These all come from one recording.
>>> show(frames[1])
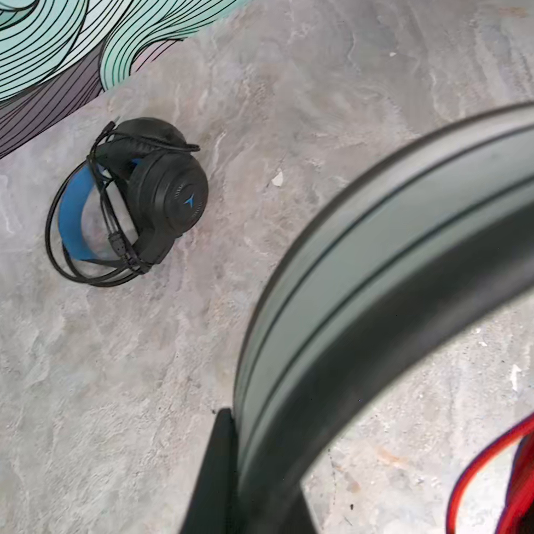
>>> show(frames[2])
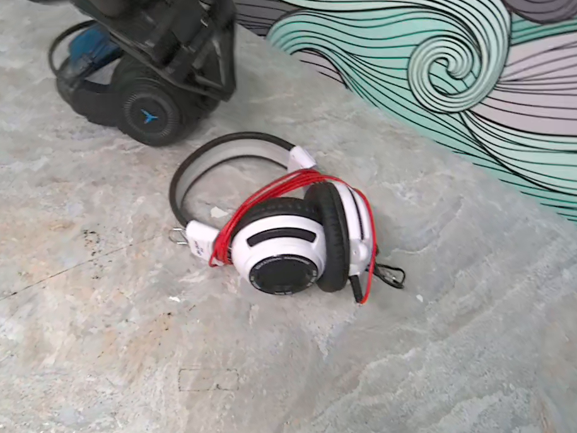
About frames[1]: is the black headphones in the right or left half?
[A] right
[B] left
[B] left
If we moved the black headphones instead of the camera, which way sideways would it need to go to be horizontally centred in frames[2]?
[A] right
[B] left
[A] right
